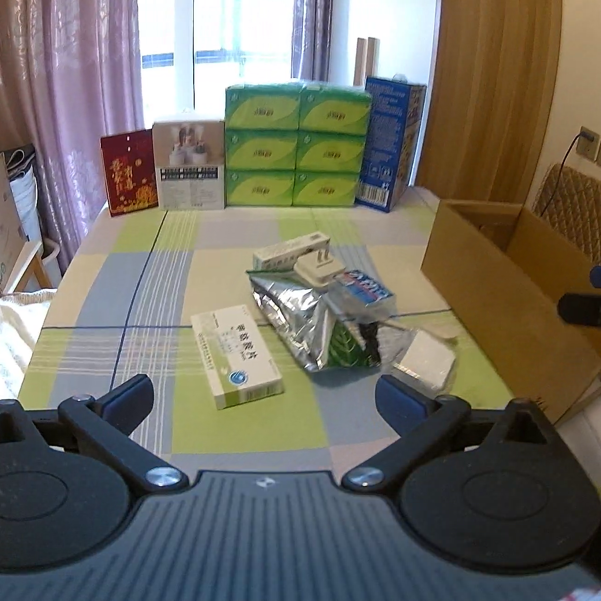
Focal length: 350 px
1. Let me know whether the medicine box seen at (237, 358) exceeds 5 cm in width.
yes
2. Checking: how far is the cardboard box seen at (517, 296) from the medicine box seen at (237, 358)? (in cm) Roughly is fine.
33 cm
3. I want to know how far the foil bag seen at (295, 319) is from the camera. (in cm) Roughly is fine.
39 cm
